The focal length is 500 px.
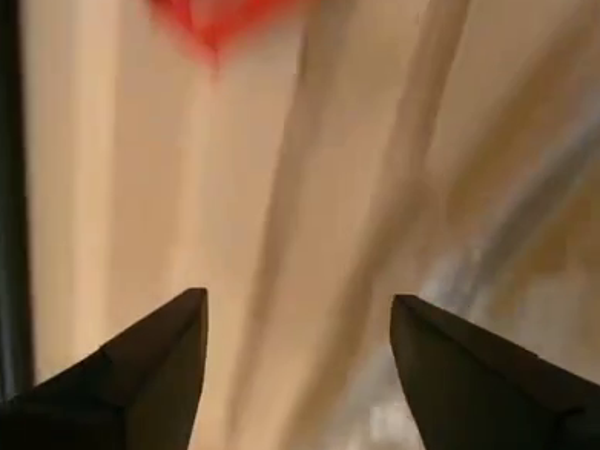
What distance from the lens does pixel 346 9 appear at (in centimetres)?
19.9

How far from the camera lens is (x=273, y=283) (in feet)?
0.843

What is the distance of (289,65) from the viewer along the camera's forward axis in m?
0.212

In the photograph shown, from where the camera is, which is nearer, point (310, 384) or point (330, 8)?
point (330, 8)

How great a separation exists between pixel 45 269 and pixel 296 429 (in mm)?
186

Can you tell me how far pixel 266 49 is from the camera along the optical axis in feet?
0.696

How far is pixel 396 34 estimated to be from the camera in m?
0.198

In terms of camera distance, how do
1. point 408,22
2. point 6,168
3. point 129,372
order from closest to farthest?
point 129,372 < point 408,22 < point 6,168

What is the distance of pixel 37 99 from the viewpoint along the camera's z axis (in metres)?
0.256

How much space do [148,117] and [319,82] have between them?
0.089 meters

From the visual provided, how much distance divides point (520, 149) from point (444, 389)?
0.150 metres

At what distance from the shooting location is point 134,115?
0.800ft

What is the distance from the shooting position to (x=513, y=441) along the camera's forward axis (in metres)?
0.066

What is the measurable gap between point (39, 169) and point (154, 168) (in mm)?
78

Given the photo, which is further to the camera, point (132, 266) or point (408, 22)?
point (132, 266)

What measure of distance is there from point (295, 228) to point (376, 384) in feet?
0.311

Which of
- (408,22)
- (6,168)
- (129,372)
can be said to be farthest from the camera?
(6,168)

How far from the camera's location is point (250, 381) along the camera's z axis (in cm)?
28.8

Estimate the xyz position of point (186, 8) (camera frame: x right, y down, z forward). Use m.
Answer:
(-0.049, -0.093, 0.210)

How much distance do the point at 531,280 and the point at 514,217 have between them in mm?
30

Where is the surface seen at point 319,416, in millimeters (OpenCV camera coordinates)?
(11, 109, 282)

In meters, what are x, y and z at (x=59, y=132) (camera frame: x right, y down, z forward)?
(-0.132, -0.051, 0.261)

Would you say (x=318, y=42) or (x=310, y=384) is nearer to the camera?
(x=318, y=42)
